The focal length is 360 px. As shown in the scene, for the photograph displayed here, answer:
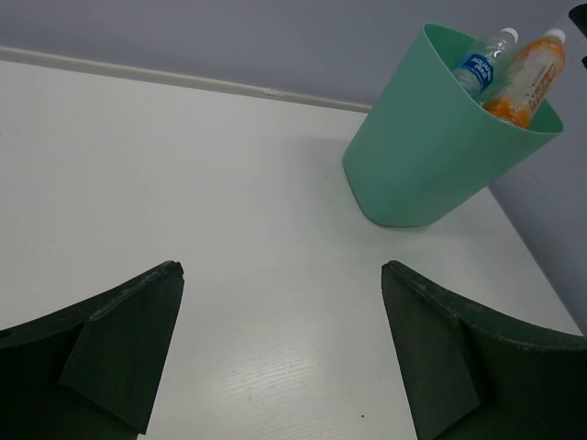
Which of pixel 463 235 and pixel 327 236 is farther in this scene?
pixel 463 235

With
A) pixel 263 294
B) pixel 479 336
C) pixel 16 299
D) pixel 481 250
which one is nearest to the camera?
pixel 479 336

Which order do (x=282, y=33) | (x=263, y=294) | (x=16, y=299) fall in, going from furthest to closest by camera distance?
(x=282, y=33) > (x=263, y=294) > (x=16, y=299)

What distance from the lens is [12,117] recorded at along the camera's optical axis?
0.458 m

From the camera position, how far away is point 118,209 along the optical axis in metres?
0.447

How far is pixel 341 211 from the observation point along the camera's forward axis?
606 mm

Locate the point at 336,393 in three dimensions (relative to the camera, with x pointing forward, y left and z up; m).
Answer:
(0.430, -0.048, -0.203)

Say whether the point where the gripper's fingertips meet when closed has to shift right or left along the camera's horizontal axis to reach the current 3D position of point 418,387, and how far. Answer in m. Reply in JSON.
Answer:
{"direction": "right", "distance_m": 0.042}

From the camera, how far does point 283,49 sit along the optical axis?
662 millimetres

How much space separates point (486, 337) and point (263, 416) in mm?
374

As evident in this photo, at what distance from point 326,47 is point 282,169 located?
0.894 ft

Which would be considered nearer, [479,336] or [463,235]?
[479,336]

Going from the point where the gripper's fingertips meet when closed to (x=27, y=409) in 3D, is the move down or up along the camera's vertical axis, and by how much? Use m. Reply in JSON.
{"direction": "down", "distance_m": 0.018}

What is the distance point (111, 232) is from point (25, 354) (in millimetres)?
403

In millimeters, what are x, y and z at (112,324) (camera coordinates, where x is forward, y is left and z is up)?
(93, 48, -26)

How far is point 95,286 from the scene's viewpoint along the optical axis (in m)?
0.388

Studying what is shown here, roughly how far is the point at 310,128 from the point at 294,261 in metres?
0.303

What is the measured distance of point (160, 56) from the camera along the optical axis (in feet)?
2.011

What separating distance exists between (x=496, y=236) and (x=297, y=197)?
18.00 inches

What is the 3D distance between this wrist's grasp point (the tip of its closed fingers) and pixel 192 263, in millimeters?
325

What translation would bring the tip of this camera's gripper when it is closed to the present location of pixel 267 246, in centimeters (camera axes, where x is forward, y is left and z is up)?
(35.8, 3.5, -1.3)

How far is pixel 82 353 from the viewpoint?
81mm

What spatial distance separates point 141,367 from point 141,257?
344 millimetres

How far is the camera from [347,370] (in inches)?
17.79

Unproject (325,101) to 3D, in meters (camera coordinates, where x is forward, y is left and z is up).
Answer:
(0.777, -0.063, 0.269)

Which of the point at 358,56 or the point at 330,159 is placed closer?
the point at 330,159

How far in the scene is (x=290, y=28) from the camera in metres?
0.631
